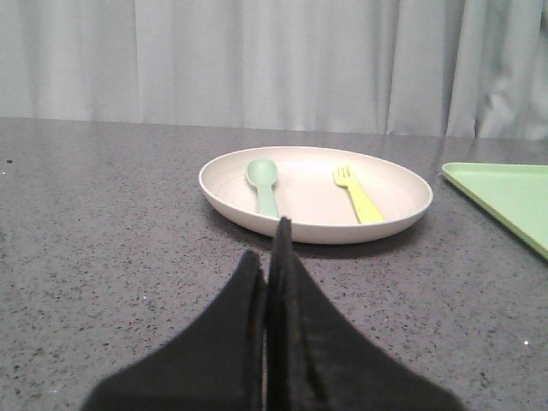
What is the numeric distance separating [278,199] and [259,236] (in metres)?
0.079

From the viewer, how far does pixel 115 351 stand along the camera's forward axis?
22.7 cm

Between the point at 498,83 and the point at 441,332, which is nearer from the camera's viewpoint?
the point at 441,332

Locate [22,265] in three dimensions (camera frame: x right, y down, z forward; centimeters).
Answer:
(-17.9, 5.6, 30.0)

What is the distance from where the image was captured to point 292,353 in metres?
0.076

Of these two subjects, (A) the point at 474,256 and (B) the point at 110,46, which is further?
(B) the point at 110,46

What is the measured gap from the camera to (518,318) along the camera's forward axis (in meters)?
0.270

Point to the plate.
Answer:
(390, 217)

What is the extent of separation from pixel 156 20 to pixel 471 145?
55.6 cm

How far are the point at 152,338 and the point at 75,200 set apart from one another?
0.750ft

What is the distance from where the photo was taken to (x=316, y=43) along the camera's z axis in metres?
0.702

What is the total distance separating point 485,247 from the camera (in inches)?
14.17

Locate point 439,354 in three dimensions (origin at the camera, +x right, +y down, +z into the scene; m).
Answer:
(0.092, 0.093, 0.236)

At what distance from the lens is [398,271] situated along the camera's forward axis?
317mm

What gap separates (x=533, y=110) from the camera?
755 millimetres

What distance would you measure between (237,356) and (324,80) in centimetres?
69.5

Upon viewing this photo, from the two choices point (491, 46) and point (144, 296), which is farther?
point (491, 46)

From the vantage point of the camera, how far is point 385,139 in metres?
0.721
